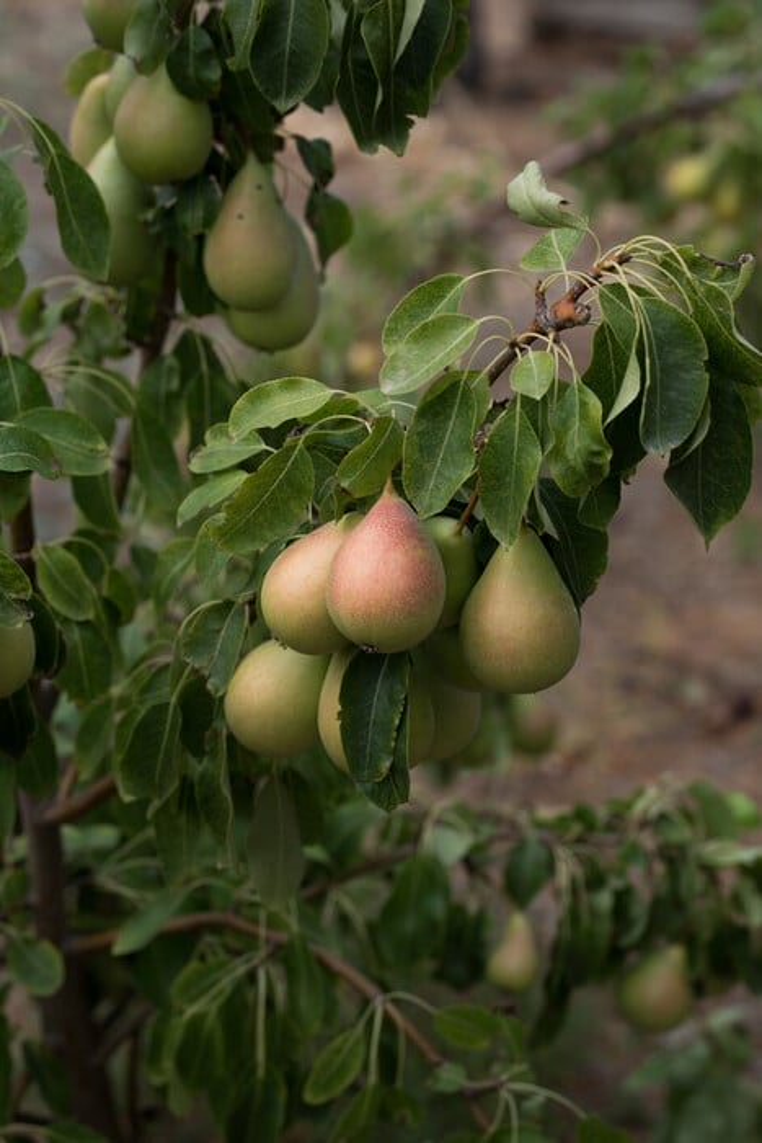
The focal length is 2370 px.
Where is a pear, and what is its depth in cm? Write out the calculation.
Location: (387, 578)
Endpoints: (381, 650), (390, 485)
Size in the image = √((390 - 381)² + (650 - 485)²) = 165 px
Real size ≈ 8.1 cm
Distance from the camera = focal length · real size / size in the image = 2370 · 8.1 / 165 = 116.3 cm
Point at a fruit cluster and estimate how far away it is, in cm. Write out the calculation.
Location: (398, 614)
Endpoints: (235, 670), (568, 591)
Size in the image = √((568 - 235)² + (670 - 591)²) = 342 px
Real size ≈ 17.4 cm
Distance from the camera = focal length · real size / size in the image = 2370 · 17.4 / 342 = 120.6 cm
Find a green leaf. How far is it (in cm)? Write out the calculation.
Location: (715, 462)
Endpoints: (704, 538), (731, 381)
Size in the image = √((731 - 704)² + (538 - 381)²) = 159 px
Real size ≈ 8.1 cm
Distance from the camera = focal length · real size / size in the image = 2370 · 8.1 / 159 = 120.7 cm
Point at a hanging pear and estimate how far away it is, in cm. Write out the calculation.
Location: (519, 621)
Endpoints: (516, 693), (524, 528)
Size in the image = √((524 - 516)² + (693 - 528)²) = 165 px
Real size ≈ 8.3 cm
Distance from the camera = focal length · real size / size in the image = 2370 · 8.3 / 165 = 119.2 cm
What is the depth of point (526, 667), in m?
1.194
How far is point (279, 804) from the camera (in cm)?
143.6
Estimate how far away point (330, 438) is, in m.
1.263
